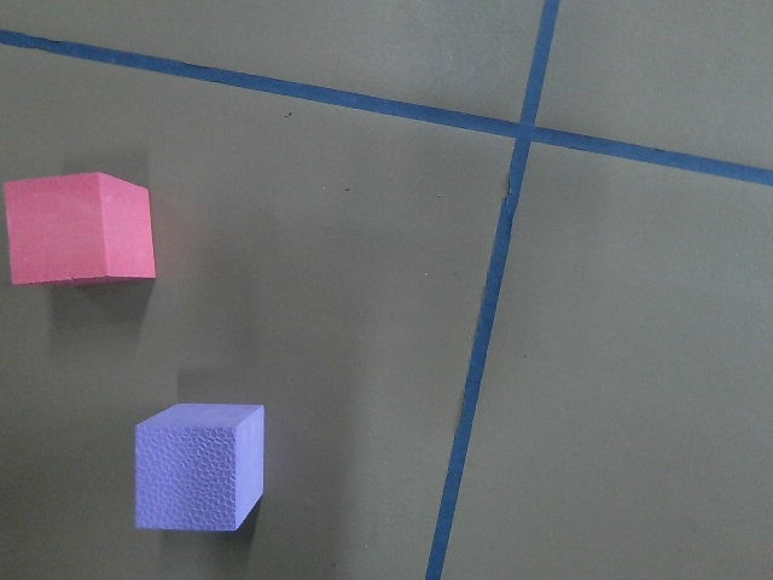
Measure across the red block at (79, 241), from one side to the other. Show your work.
True size ≈ 6.3 cm
Edge pixels: (76, 174), (82, 280)
Size in the image = √((82 - 76)² + (280 - 174)²) = 106 px
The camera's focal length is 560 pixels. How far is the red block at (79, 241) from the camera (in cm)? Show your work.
Distance = focal length · true size / size in the image = 560 · 6.3 / 106 = 33.3 cm
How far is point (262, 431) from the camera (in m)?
0.379
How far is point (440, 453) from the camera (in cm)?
37.5
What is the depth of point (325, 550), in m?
0.379
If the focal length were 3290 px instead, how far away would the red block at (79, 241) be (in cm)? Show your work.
Distance = focal length · true size / size in the image = 3290 · 6.3 / 106 = 195.5 cm
